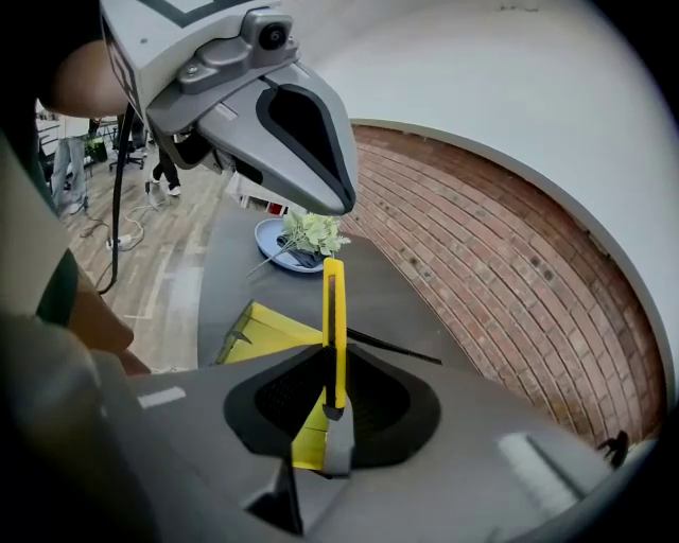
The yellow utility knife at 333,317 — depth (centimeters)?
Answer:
11.6 cm
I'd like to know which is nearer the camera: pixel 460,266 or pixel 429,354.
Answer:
Pixel 429,354
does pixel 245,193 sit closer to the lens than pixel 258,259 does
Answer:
No
